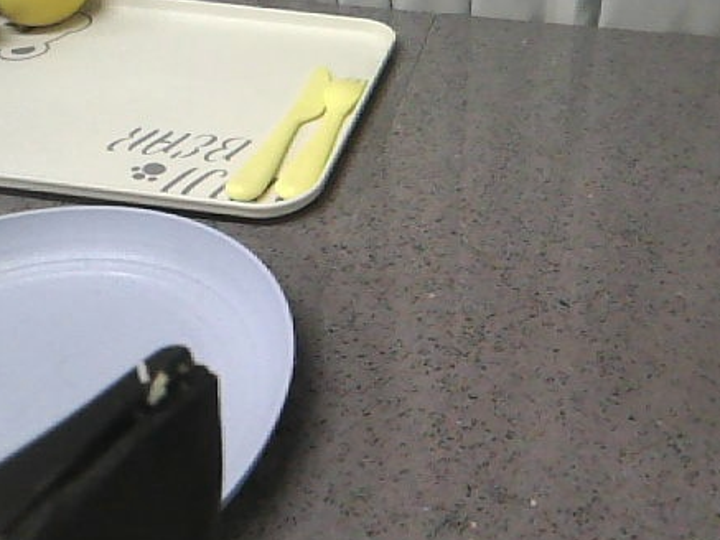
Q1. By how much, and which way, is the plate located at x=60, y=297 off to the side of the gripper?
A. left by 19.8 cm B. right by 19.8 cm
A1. A

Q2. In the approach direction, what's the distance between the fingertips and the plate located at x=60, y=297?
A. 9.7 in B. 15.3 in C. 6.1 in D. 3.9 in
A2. A

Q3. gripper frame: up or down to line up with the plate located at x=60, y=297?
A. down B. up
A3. A

